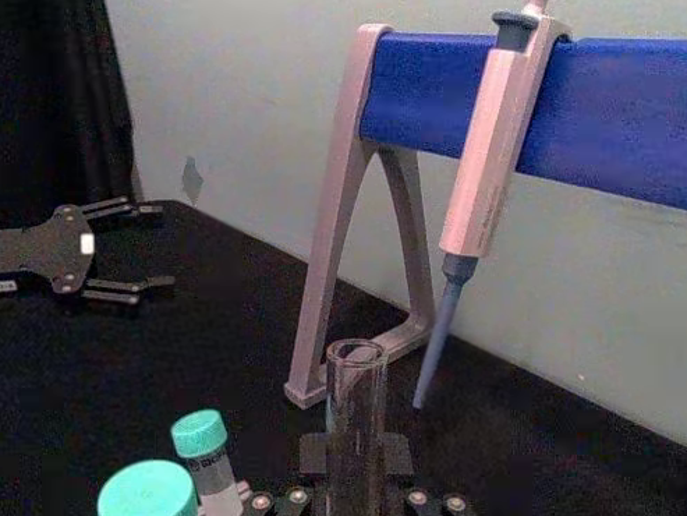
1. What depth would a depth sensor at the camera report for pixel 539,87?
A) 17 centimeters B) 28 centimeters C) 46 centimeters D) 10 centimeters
B
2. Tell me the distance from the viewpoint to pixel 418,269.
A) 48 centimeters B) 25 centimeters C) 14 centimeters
A
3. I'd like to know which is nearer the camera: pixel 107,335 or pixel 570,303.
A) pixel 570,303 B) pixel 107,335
A
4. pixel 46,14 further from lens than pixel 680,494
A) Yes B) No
A
